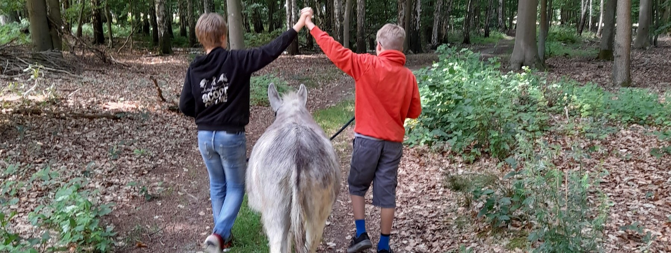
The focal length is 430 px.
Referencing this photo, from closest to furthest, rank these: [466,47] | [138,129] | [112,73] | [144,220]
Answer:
[144,220] < [138,129] < [112,73] < [466,47]

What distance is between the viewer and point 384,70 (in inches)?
128

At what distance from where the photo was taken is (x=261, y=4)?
90.7 ft

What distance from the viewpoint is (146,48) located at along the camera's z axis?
1952cm

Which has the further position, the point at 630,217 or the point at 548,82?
the point at 548,82

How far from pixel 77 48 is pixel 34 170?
10.9m

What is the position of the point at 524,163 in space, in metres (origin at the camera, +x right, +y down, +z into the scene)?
(2.36, 0.46, 5.41)

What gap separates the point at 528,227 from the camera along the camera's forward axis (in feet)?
12.8

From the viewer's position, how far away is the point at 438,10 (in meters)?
25.0

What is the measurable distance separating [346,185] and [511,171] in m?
2.10

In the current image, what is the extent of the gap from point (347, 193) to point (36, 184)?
3717 millimetres

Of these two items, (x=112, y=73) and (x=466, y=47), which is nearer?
(x=112, y=73)

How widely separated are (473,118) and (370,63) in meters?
3.26

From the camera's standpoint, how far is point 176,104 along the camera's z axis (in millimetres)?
8898

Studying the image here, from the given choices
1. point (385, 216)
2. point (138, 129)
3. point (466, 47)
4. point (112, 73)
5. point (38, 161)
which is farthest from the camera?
point (466, 47)

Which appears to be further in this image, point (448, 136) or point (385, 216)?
point (448, 136)

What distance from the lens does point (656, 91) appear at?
927 centimetres

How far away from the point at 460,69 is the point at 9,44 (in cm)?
1230

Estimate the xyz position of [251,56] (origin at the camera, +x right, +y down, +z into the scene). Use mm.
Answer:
(-628, -521, 3217)

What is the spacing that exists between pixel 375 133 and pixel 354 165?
0.36 metres

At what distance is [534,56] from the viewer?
13.3m

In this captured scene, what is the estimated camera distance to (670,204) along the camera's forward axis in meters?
4.33

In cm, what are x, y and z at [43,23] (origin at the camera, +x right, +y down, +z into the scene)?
(-805, -284, 1194)
